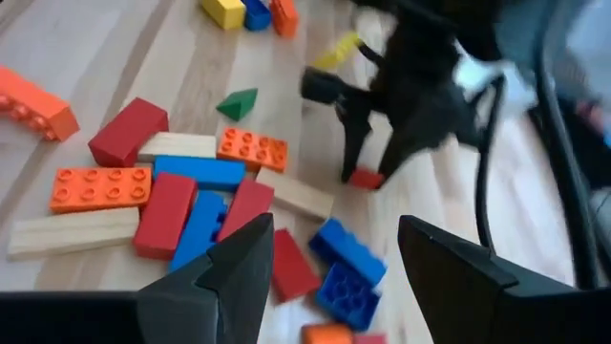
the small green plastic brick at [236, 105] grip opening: 0.026 meters
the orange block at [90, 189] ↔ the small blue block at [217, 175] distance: 0.093 meters
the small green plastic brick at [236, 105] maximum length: 0.040 meters
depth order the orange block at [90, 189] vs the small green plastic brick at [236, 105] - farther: The small green plastic brick
